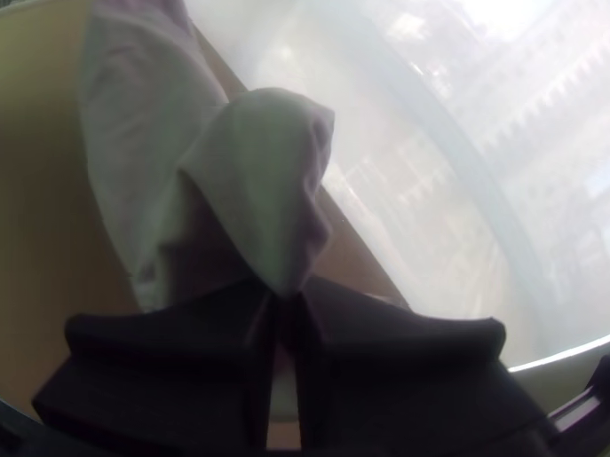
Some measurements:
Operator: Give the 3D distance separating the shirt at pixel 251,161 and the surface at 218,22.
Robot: 1.054 meters
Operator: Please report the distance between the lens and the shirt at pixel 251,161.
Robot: 0.086 meters
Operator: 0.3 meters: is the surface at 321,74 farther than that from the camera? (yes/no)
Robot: Yes
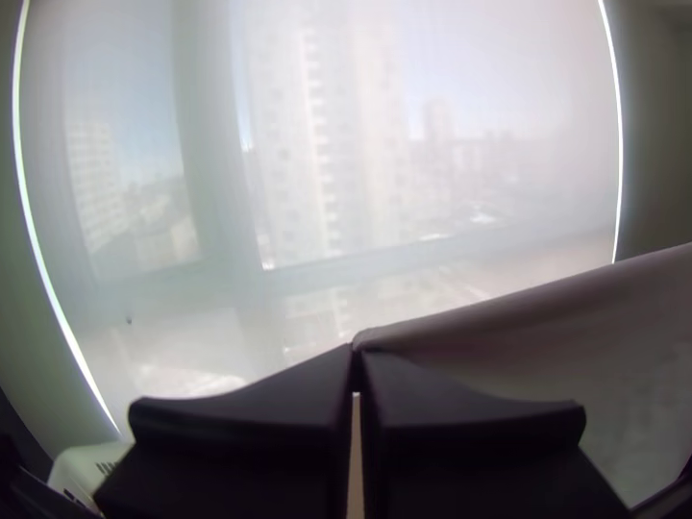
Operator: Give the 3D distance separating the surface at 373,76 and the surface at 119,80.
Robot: 0.606 meters
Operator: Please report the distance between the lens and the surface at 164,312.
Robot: 0.737 meters
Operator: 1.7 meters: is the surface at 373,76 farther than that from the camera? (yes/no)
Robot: No
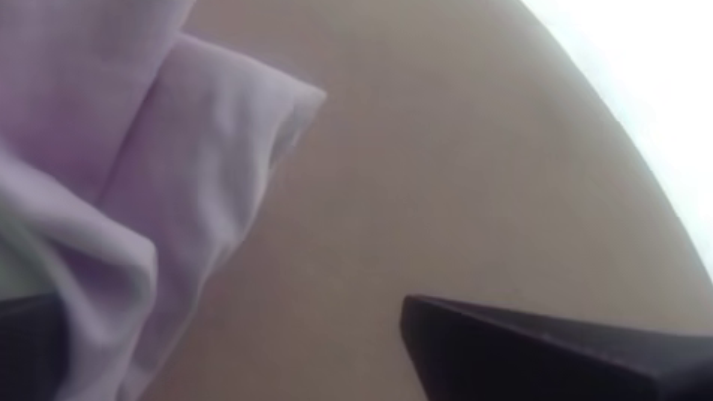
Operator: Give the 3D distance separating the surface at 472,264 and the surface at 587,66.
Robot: 0.276 meters
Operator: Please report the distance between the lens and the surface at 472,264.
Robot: 0.204 meters
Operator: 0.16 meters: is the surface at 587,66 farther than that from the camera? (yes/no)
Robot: Yes
